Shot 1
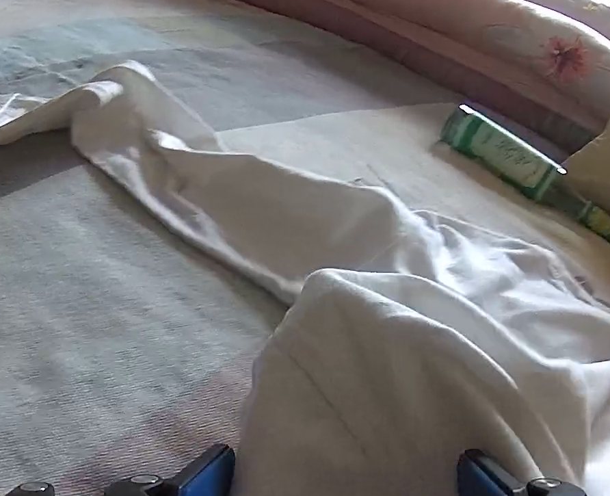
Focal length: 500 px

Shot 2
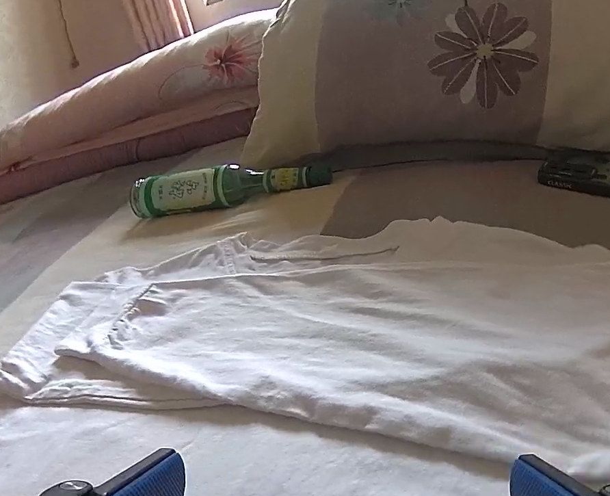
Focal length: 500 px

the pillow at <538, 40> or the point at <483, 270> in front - the point at <483, 270>
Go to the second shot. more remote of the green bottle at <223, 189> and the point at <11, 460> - the green bottle at <223, 189>
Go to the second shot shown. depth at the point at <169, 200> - 58.2 cm
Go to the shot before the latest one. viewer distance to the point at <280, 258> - 27.2 cm
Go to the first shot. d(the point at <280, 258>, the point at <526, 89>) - 66.1 cm
